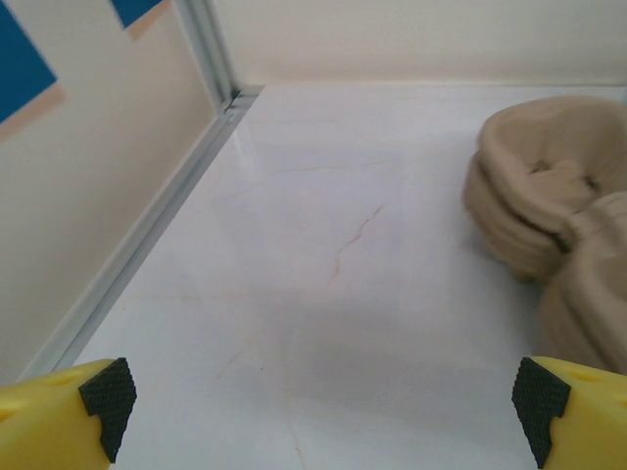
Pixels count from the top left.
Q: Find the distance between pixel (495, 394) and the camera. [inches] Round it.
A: 9 inches.
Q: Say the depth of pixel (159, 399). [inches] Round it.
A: 11 inches.
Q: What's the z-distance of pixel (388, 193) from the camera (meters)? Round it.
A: 0.37 meters.
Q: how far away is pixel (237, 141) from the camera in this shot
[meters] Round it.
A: 0.47 meters.
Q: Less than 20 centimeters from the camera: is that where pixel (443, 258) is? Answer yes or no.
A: No.
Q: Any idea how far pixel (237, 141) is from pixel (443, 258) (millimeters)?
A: 286 millimeters.
